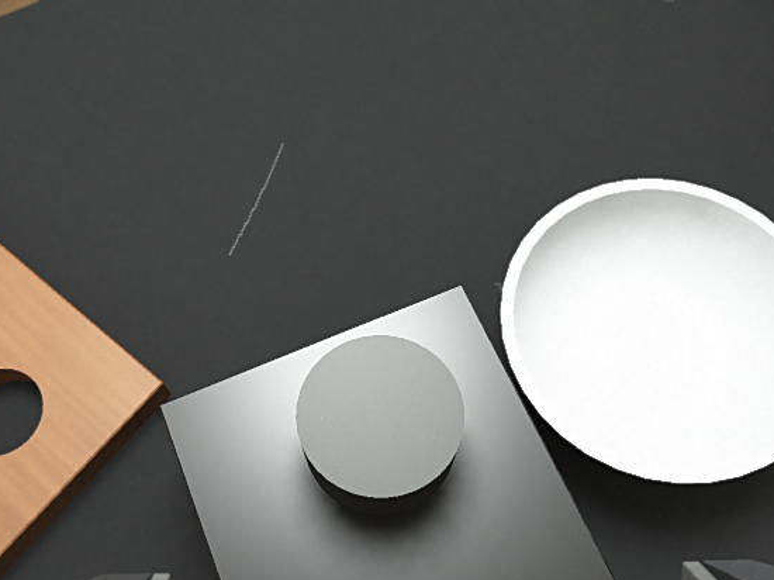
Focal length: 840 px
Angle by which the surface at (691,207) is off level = 73°
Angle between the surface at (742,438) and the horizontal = 58°
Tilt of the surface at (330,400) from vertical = 90°
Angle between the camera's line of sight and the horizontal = 65°
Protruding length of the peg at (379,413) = 0.8 inches
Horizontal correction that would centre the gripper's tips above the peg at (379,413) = 1.6 inches
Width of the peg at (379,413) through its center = 1.4 inches
